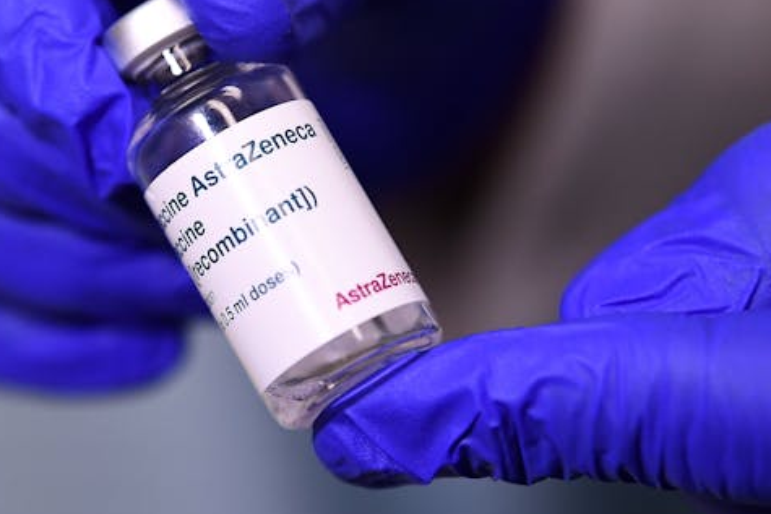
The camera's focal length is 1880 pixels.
nearer the camera, the spot at pixel 471,10 or the spot at pixel 708,211: The spot at pixel 708,211
the metal crimp cap at pixel 148,34 distance from viewpoint: 24.3cm
the vaccine vial at pixel 267,216/the spot at pixel 434,72 farther from lens: The spot at pixel 434,72
range to the spot at pixel 458,406: 23.6cm
